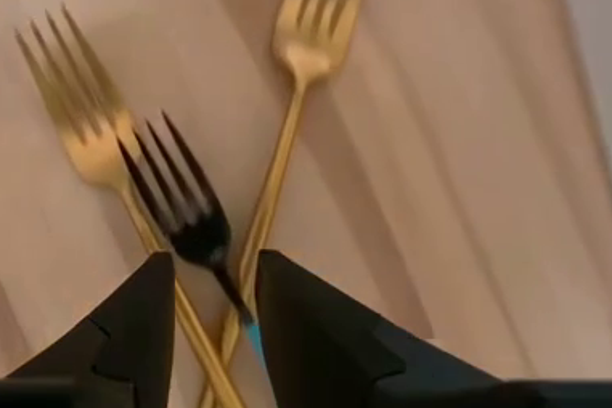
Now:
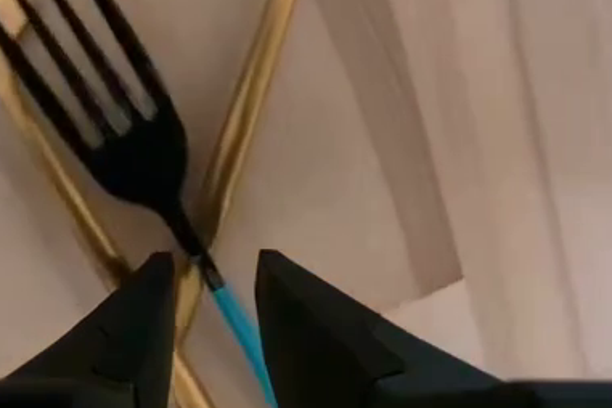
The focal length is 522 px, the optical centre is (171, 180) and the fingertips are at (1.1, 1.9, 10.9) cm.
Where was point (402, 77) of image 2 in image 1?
[367, 194]
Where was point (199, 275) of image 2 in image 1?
[238, 317]
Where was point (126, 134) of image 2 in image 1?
[194, 224]
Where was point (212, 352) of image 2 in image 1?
[249, 377]
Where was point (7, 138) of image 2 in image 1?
[125, 228]
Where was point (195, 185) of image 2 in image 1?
[235, 257]
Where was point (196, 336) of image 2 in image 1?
[237, 365]
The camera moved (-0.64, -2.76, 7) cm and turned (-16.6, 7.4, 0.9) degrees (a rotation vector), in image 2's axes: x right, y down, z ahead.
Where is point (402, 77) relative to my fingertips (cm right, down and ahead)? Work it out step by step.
Match in image 1: (367, 194)
Lens distortion: small
Corrected for the turn = (367, 194) rotated by (16.6, -7.4, -0.9) degrees = (297, 39)
Disparity in x = 297 - 402 = -105 px
Pixels from centre = 297 - 171 = 126 px
Depth = (focal length · move right - pixels from centre · move ahead) / disparity = (522 · (-0.64) - 126 · 7) / (-105) = (-334.08 - 882) / (-105) = -1216.08 / (-105) = 11.6 cm
Right of the camera = (x - centre x) · depth / focal length = (402 - 171) · 11.6 / 522 = 5.1 cm
Down from the camera = (y - centre y) · depth / focal length = (77 - 180) · 11.6 / 522 = -2.3 cm
From the fingertips = (right, down, depth) - fingertips = (5.1, -2.3, 11.6) - (1.1, 1.9, 10.9) = (4.0, -4.2, 0.7) cm
Would closing now pinch that exact spot? no
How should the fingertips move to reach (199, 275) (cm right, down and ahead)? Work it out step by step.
Match in image 1: (238, 317)
Lens distortion: small
Corrected for the turn = (238, 317) rotated by (16.6, -7.4, -0.9) degrees = (170, 162)
Disparity in y = 162 - 275 = -113 px
Pixels from centre = 162 - 180 = -18 px
Depth = (focal length · move down - pixels from centre · move ahead) / disparity = (522 · (-2.76) - (-18) · 7) / (-113) = (-1440.72 - (-126)) / (-113) = -1314.72 / (-113) = 11.6 cm
Right of the camera = (x - centre x) · depth / focal length = (199 - 171) · 11.6 / 522 = 0.6 cm
Down from the camera = (y - centre y) · depth / focal length = (275 - 180) · 11.6 / 522 = 2.1 cm
From the fingertips = (right, down, depth) - fingertips = (0.6, 2.1, 11.6) - (1.1, 1.9, 10.9) = (-0.5, 0.2, 0.7) cm
Would closing now pinch that exact spot? maybe
